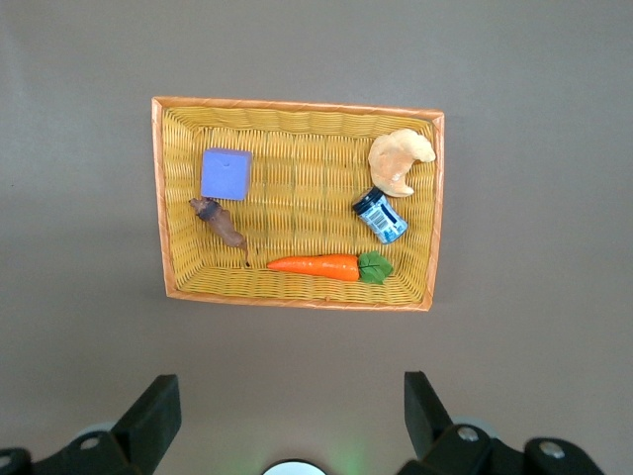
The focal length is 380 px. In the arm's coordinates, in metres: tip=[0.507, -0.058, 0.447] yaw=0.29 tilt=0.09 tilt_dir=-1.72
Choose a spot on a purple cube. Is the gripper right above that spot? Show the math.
Purple cube: pixel (225, 167)
Where the gripper would land: (319, 222)
Gap right in the picture ≈ -0.127 m
Gap up in the picture ≈ 0.086 m
Picture right, in the arm's axes = (cos(yaw), sin(yaw)) = (cos(0.29), sin(0.29)) = (0.958, 0.286)
Picture up, in the arm's axes = (-sin(yaw), cos(yaw)) = (-0.286, 0.958)
Move = gap right × picture right + gap up × picture up = -0.127 × (0.958, 0.286) + 0.086 × (-0.286, 0.958) = (-0.146, 0.046) m
Goal = tip + move = (0.507, -0.058) + (-0.146, 0.046) = (0.361, -0.012) m
Length of the move = √((-0.146)² + 0.046²) = 0.153 m
Lined up (within 0.02 m)? 0.153 ≥ 0.02, so no
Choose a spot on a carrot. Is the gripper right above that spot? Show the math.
Carrot: pixel (370, 267)
Where the gripper would land: (319, 222)
Gap right in the picture ≈ 0.077 m
Gap up in the picture ≈ -0.065 m
Picture right, in the arm's axes = (cos(yaw), sin(yaw)) = (cos(0.29), sin(0.29)) = (0.958, 0.286)
Picture up, in the arm's axes = (-sin(yaw), cos(yaw)) = (-0.286, 0.958)
Move = gap right × picture right + gap up × picture up = 0.077 × (0.958, 0.286) + (-0.065) × (-0.286, 0.958) = (0.092, -0.040) m
Goal = tip + move = (0.507, -0.058) + (0.092, -0.040) = (0.599, -0.098) m
Length of the move = √(0.092² + (-0.040)²) = 0.100 m
Lined up (within 0.02 m)? 0.100 ≥ 0.02, so no
